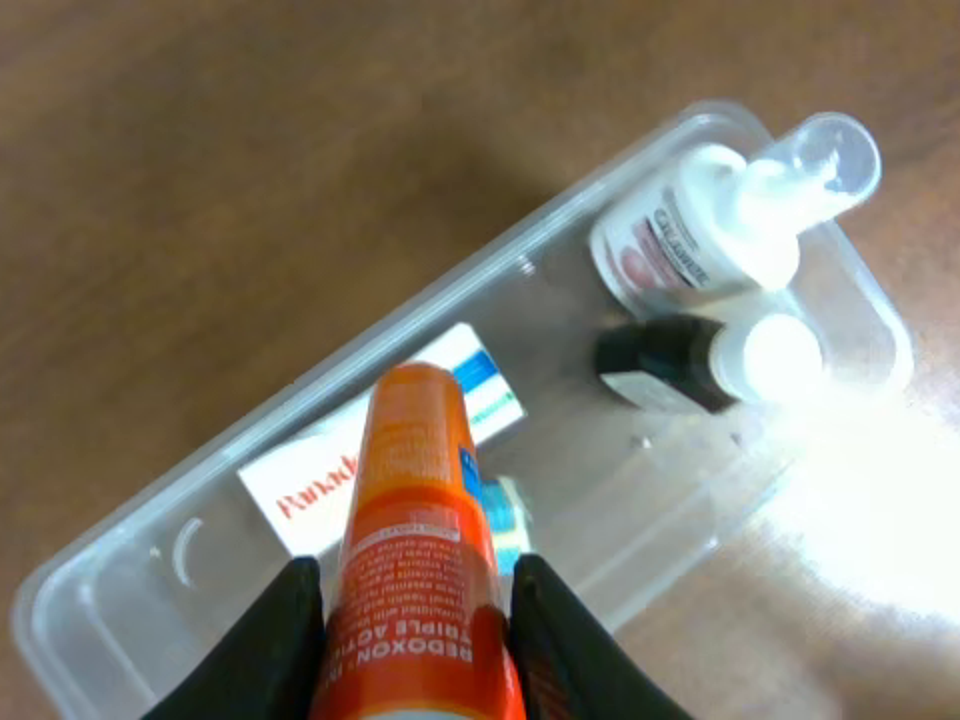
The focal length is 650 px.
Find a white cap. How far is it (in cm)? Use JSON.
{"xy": [767, 351], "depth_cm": 21.9}
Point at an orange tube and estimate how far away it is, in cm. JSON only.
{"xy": [415, 663], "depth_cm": 7.4}
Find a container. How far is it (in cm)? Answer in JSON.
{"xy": [643, 483], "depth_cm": 33.2}
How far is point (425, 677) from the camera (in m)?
0.072
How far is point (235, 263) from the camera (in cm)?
31.9
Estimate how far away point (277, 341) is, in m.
0.319
